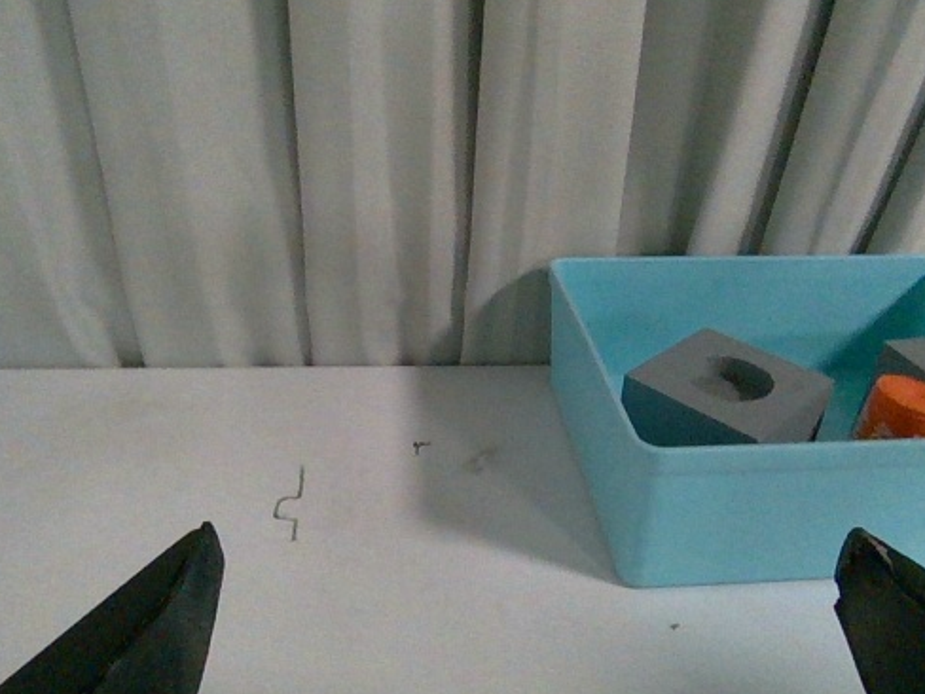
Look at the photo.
The side offset from the fingertips to the round-recess cube located at [728, 387] works out to 16.5 cm to the right.
Counting only the direction the gripper points, the round-recess cube located at [728, 387] is ahead of the jaw tips by 31.8 cm.
The remaining forward travel before the fingers are even with the box located at [787, 501] is 22.3 cm.
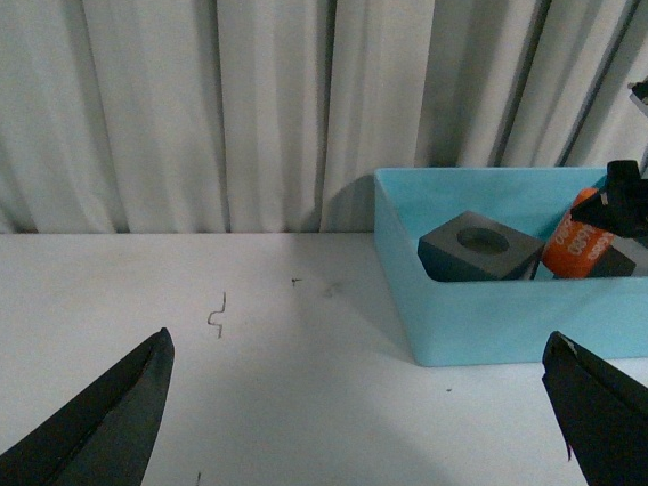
The side offset from the fingertips to the box located at [491, 314] works out to 14.5 cm to the right.
Counting only the direction the gripper points, the box located at [491, 314] is ahead of the jaw tips by 21.9 cm.
